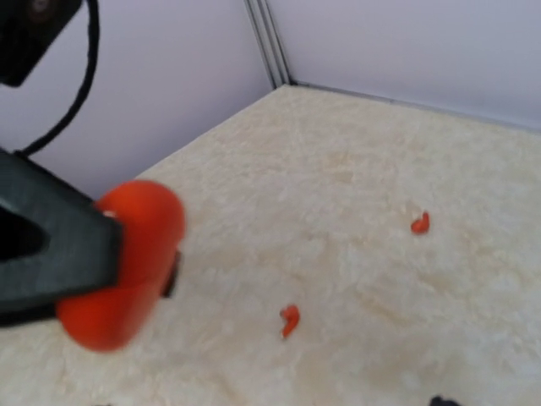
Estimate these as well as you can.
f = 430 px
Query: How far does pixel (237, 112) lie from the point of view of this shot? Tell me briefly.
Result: Relative to the camera, pixel (237, 112) sits at a depth of 34.6 in.
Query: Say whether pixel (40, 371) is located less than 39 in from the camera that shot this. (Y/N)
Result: Y
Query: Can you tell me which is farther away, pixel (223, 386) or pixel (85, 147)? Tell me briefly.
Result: Given pixel (223, 386) and pixel (85, 147), the farther one from the lens is pixel (85, 147).
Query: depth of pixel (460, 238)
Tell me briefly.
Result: Pixel (460, 238) lies at roughly 15.6 in from the camera.
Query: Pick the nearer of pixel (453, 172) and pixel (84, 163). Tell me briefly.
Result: For pixel (453, 172) versus pixel (84, 163), closer to the camera is pixel (453, 172).
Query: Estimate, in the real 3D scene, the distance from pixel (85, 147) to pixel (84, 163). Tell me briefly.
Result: The distance separating pixel (85, 147) and pixel (84, 163) is roughly 1.1 in.
